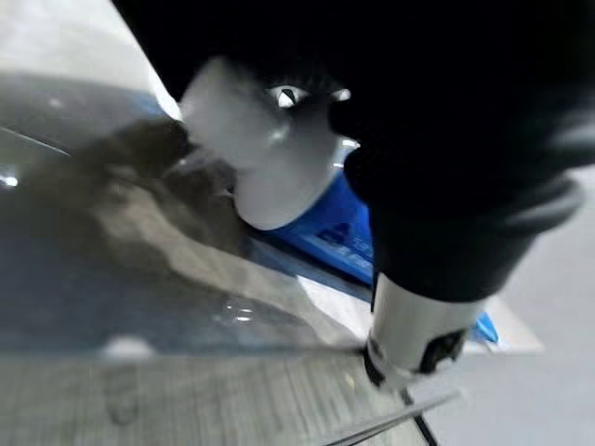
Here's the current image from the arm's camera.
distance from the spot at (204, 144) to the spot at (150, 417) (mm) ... 85
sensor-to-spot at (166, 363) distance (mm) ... 79
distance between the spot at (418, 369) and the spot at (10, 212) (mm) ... 141
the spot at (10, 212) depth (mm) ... 91
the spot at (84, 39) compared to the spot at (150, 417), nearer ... spot at (150, 417)
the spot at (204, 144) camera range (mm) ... 91
